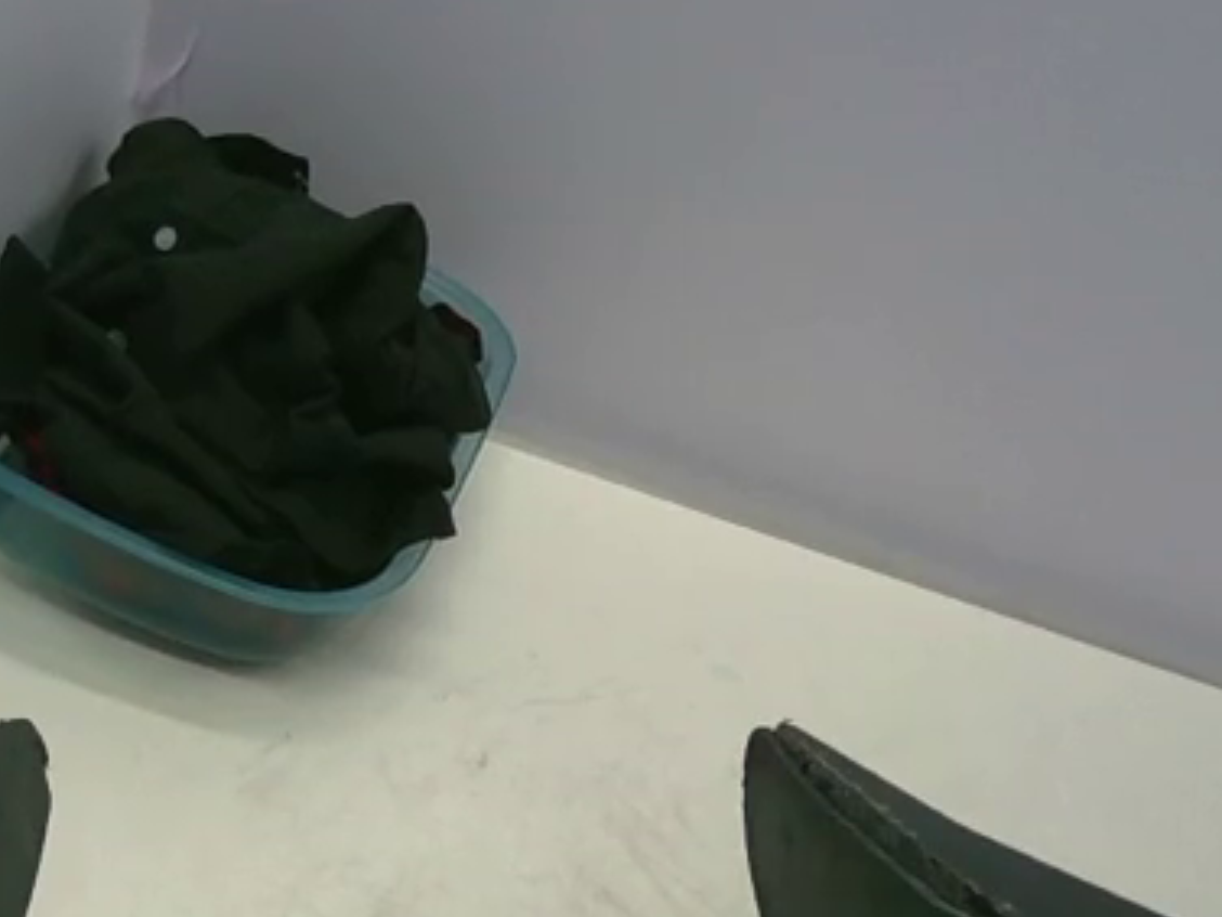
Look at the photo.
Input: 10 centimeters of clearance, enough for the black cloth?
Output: No
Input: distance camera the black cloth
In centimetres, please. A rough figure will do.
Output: Approx. 60 centimeters
